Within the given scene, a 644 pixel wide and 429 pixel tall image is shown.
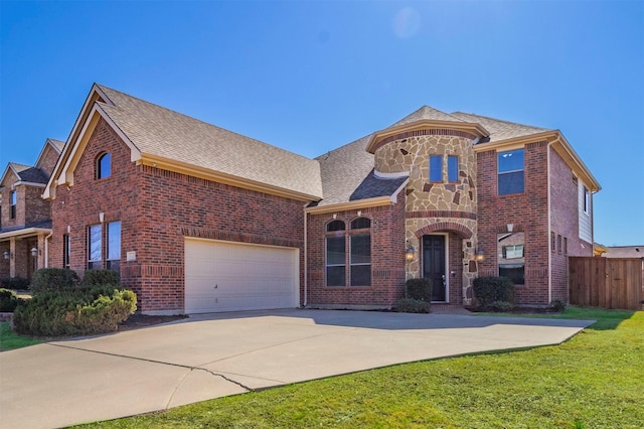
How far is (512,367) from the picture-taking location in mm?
5934

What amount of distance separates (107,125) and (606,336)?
13765 millimetres

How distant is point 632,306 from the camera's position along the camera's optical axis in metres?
15.2

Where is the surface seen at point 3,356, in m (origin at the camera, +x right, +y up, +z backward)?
(-5.46, -2.44, -7.96)

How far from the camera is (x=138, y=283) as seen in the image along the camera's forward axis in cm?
1224

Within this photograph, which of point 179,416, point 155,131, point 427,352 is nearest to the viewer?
point 179,416

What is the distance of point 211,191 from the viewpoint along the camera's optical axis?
14.3m

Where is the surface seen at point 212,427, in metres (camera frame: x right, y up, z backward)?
(-1.00, -1.94, -4.24)

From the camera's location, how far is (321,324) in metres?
10.6

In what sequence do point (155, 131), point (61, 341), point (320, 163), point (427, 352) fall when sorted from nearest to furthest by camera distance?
point (427, 352)
point (61, 341)
point (155, 131)
point (320, 163)

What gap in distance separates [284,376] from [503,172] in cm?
1247

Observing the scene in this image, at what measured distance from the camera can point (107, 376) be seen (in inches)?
247

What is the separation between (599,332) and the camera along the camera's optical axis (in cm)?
880

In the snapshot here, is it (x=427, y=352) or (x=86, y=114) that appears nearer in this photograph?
(x=427, y=352)

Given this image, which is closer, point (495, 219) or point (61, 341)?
point (61, 341)

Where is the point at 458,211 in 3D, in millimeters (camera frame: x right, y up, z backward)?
(4576, 84, -15586)

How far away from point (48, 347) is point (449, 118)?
535 inches

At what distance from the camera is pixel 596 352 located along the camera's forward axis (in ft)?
22.4

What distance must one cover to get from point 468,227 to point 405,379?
1109 centimetres

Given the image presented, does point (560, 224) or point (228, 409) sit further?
point (560, 224)

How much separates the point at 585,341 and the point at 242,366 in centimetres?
564

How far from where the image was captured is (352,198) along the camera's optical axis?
642 inches

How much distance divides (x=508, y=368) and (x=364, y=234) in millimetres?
10121
